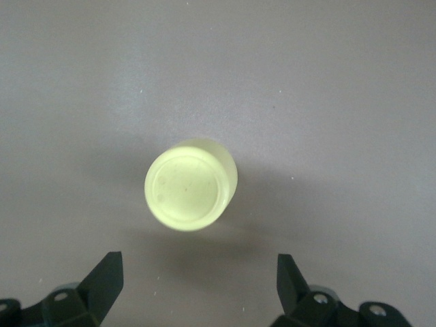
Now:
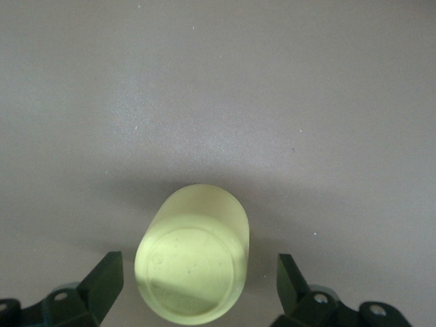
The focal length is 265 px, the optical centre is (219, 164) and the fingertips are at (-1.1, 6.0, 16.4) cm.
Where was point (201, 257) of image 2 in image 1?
[194, 178]
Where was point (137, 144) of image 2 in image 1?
[143, 105]
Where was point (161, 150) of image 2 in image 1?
[163, 111]
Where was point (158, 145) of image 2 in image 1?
[160, 106]
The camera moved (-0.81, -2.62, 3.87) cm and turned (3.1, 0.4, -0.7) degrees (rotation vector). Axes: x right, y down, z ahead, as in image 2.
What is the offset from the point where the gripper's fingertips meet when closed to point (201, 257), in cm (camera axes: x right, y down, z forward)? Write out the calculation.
Match in image 1: (194, 178)
Lens distortion: small
Corrected for the turn = (194, 178) rotated by (-3.1, -0.4, 0.7) degrees = (192, 192)
Shift in y = 192 − 257 = -65 px
Pixels from centre = 192 − 164 = 28 px
Depth = (focal length × move down − pixels from centre × move ahead) / shift = (265 × (-2.62) − 28 × 3.87) / (-65) = (-694.3 − 108.36) / (-65) = -802.66 / (-65) = 12.3 cm
Right of the camera = (x − centre x) × depth / focal length = (201 − 219) × 12.3 / 265 = -0.8 cm
Down from the camera = (y − centre y) × depth / focal length = (257 − 164) × 12.3 / 265 = 4.3 cm
Offset = (right, down, depth) − fingertips = (-0.8, 4.3, 12.3) − (-1.1, 6.0, 16.4) = (0.3, -1.7, -4.1) cm
If I closed now, would that point be between the fingertips? no
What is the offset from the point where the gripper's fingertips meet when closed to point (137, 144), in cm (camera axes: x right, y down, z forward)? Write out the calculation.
Match in image 1: (143, 105)
Lens distortion: small
Corrected for the turn = (143, 105) rotated by (-3.1, -0.4, 0.7) degrees = (142, 119)
Shift in y = 119 − 144 = -25 px
Pixels from centre = 119 − 164 = -45 px
Depth = (focal length × move down − pixels from centre × move ahead) / shift = (265 × (-2.62) − (-45) × 3.87) / (-25) = (-694.3 − (-174.15)) / (-25) = -520.15 / (-25) = 20.8 cm
Right of the camera = (x − centre x) × depth / focal length = (137 − 219) × 20.8 / 265 = -6.4 cm
Down from the camera = (y − centre y) × depth / focal length = (144 − 164) × 20.8 / 265 = -1.6 cm
Offset = (right, down, depth) − fingertips = (-6.4, -1.6, 20.8) − (-1.1, 6.0, 16.4) = (-5.3, -7.6, 4.4) cm
If I closed now, would that point be between the fingertips? no
